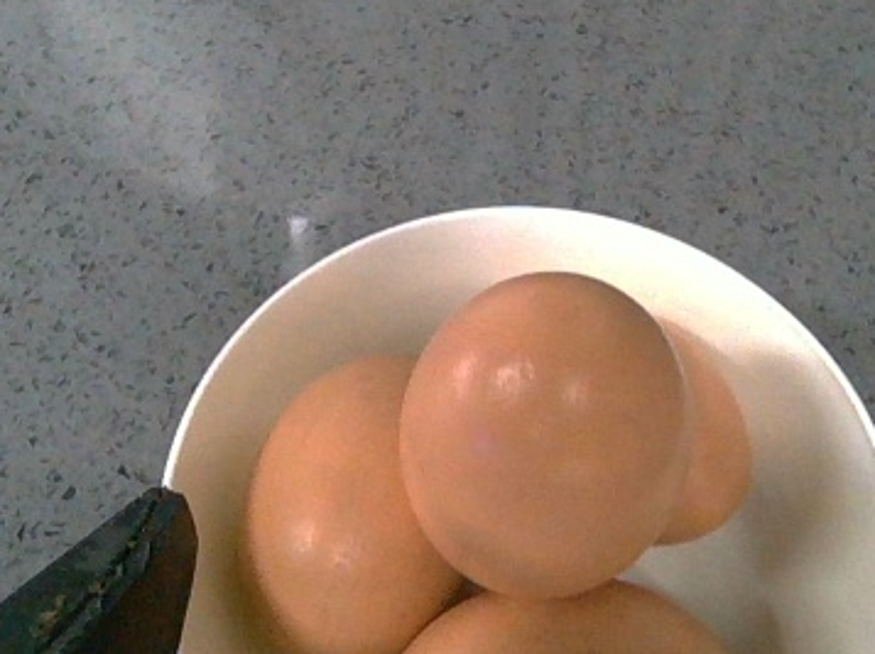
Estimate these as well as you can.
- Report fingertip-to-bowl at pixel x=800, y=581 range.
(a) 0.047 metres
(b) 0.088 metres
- b
